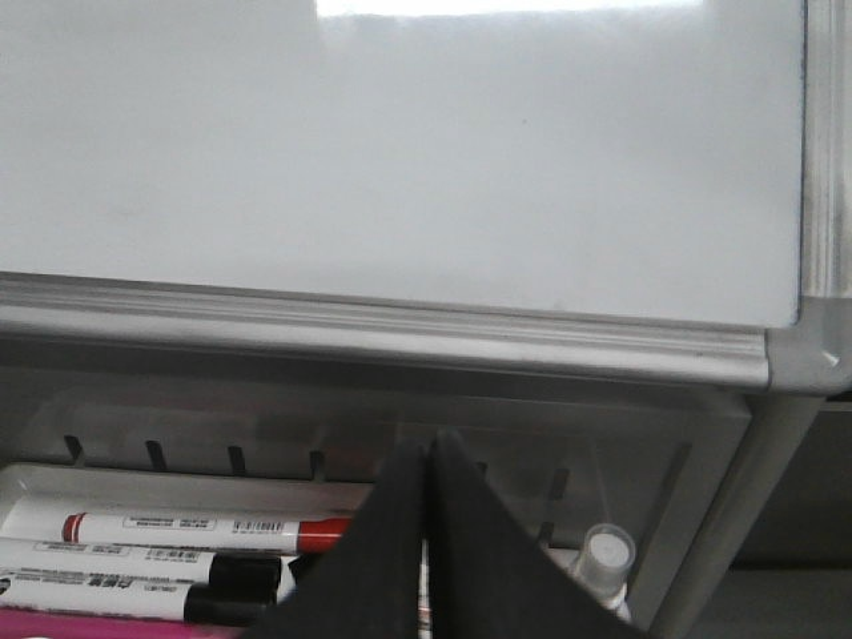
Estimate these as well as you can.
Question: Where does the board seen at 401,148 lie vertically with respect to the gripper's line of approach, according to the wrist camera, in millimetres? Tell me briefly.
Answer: Estimate: 44 millimeters up.

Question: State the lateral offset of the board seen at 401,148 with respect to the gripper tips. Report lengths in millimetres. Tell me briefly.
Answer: My estimate is 9 millimeters to the left.

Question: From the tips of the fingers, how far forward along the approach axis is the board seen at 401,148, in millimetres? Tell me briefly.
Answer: 122 millimeters more.

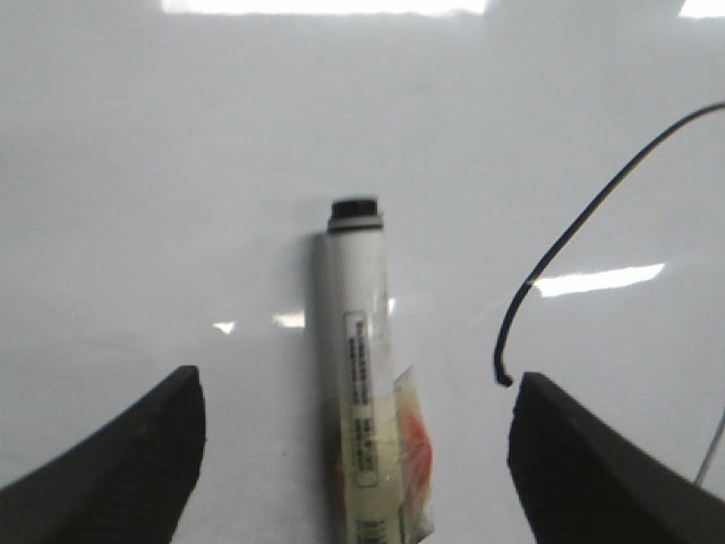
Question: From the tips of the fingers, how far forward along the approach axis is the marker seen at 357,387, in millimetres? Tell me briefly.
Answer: 29 millimeters more.

